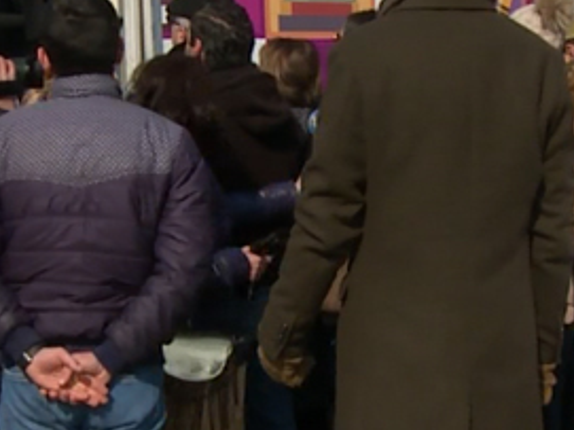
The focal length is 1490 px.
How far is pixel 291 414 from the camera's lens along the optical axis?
16.0 ft

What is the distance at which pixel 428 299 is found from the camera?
3.09 metres

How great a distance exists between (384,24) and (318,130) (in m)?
0.26

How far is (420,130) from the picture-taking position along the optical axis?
10.0 feet

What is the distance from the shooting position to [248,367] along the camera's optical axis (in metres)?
4.98

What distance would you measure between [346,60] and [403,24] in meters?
0.14

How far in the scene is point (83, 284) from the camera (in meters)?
3.36

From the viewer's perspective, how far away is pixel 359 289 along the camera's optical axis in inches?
125

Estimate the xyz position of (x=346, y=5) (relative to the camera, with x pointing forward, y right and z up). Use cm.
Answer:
(680, 27, 96)

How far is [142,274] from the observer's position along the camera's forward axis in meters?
3.43

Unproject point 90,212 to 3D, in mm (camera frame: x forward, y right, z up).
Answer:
(3346, -445, 5)

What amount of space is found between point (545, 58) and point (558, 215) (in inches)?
13.3

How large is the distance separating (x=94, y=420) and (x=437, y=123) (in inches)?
42.0

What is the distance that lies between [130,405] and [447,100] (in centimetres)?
104

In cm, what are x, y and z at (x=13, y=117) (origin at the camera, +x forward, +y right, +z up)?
(342, -63, 23)

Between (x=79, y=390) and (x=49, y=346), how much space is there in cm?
12

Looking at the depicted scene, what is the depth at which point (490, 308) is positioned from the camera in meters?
3.12

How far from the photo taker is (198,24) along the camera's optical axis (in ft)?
14.7
